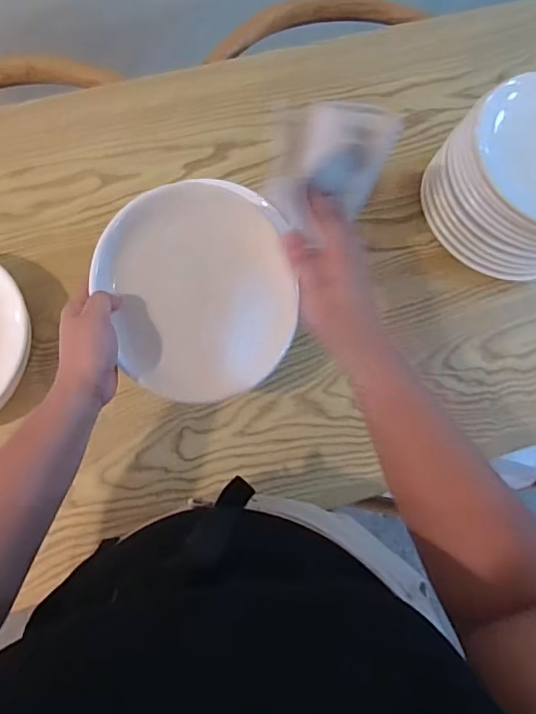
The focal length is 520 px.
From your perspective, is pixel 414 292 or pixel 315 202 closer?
pixel 315 202

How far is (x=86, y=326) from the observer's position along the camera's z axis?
389 mm

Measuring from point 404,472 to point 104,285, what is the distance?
271 millimetres

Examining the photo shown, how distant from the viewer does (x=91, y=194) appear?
61.0 centimetres

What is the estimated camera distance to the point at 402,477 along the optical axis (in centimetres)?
39.6

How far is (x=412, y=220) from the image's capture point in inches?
26.24

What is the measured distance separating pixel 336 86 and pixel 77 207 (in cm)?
39.7

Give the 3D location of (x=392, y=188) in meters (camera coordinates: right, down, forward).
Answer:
(0.160, -0.233, 0.692)

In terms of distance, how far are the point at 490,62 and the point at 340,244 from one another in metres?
0.53

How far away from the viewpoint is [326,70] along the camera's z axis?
690 mm

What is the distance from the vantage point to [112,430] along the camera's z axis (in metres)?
0.57

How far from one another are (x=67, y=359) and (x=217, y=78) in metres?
0.45

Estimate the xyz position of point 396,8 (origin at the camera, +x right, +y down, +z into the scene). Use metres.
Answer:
(0.194, -0.546, 0.765)

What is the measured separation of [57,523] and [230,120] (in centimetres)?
52.0

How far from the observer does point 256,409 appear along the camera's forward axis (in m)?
0.60

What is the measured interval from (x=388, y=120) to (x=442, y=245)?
267mm

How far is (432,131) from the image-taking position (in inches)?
27.78

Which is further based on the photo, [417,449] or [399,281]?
[399,281]

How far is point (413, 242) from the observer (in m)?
0.67

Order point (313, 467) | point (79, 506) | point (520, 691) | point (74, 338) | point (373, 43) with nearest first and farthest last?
point (520, 691) → point (74, 338) → point (79, 506) → point (313, 467) → point (373, 43)

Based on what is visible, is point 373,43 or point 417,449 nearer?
point 417,449

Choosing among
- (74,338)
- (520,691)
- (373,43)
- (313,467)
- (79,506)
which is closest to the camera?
(520,691)

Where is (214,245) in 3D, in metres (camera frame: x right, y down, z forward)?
(-0.055, -0.112, 0.482)
